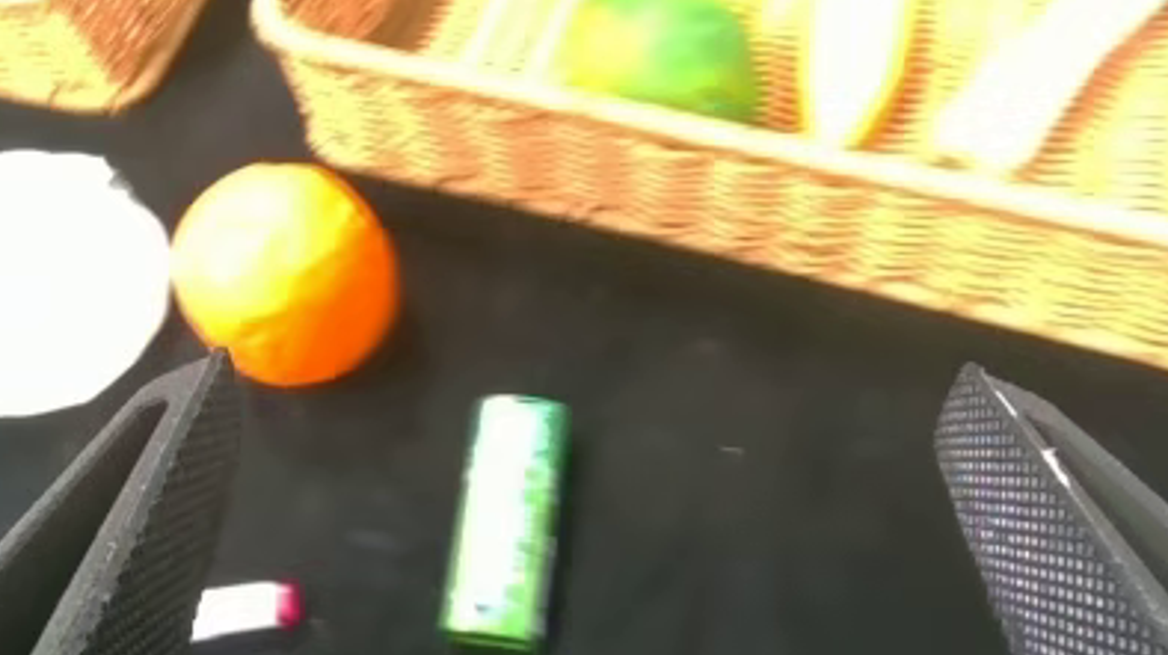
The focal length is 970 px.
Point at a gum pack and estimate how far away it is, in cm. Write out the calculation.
Pixel: (502, 517)
Opposite edges: (490, 648), (526, 396)
Span in pixels = √((526 − 490)² + (648 − 396)²) = 255 px
Actual span ≈ 8.4 cm
Depth = focal length × actual span ÷ span in pixels = 970 × 8.4 ÷ 255 = 32.0 cm
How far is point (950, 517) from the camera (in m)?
0.310
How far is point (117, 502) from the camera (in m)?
0.097
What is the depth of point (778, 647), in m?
0.301
